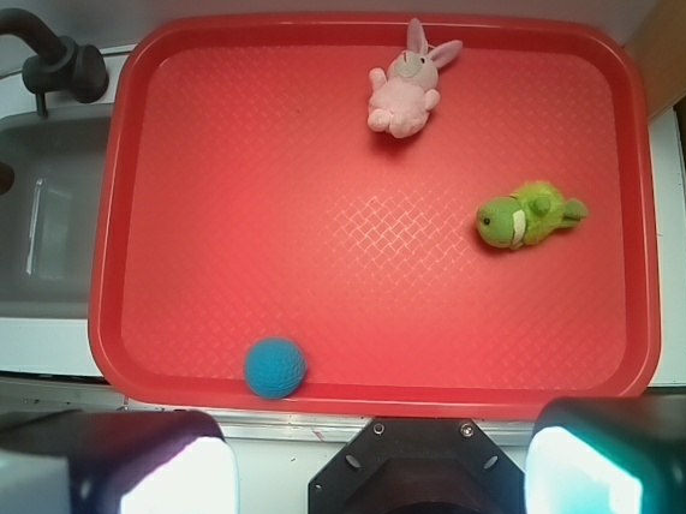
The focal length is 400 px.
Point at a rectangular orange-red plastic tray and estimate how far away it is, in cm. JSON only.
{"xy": [216, 180], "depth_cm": 30.3}
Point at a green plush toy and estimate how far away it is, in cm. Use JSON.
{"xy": [525, 216], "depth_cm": 27.8}
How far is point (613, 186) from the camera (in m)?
0.30
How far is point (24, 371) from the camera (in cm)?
30.9
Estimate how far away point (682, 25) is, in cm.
24.3
